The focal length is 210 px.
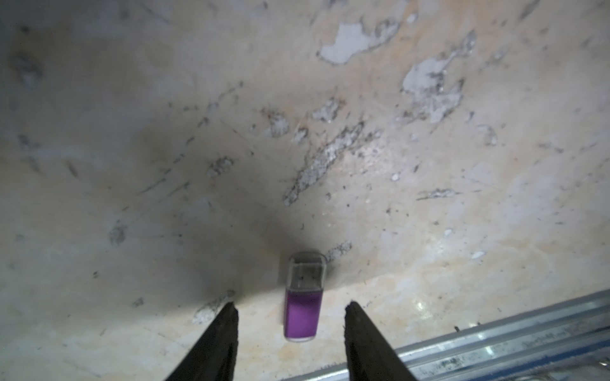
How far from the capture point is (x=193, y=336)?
0.354ft

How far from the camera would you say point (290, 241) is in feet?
0.30

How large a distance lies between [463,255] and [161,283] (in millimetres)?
145

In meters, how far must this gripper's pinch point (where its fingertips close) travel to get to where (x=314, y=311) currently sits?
0.01

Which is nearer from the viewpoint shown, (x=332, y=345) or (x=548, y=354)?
(x=332, y=345)

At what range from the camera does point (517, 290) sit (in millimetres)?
131

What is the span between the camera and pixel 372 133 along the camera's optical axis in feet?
0.25

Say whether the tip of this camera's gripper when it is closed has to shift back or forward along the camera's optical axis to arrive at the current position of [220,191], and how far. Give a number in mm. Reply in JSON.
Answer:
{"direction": "back", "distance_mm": 17}

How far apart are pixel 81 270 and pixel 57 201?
29mm

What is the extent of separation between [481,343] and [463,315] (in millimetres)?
40

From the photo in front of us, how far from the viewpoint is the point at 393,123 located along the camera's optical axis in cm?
7.6

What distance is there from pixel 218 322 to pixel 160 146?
6.3 cm

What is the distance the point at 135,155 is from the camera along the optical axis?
0.226ft

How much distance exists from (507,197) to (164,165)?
14.4 centimetres

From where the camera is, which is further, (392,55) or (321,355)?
(321,355)

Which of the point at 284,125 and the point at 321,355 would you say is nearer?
the point at 284,125

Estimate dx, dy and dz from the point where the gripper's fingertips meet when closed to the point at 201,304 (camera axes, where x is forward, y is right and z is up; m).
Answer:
(0.004, -0.046, 0.001)

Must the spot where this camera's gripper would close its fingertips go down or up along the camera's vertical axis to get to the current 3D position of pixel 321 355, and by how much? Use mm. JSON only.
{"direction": "down", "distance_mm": 44}

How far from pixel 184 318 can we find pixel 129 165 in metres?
0.07

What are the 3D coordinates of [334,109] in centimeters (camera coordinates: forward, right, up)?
(7.2, 1.2, 2.5)

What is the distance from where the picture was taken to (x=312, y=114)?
0.07 metres

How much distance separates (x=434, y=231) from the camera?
10.1cm

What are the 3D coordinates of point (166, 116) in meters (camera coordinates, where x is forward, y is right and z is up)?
(0.066, -0.041, 0.021)

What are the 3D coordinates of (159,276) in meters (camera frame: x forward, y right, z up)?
(0.090, -0.059, -0.034)

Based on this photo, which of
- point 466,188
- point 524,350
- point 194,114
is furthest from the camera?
point 524,350

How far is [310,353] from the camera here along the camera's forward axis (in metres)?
0.13

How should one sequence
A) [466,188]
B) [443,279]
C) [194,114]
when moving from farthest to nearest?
1. [443,279]
2. [466,188]
3. [194,114]
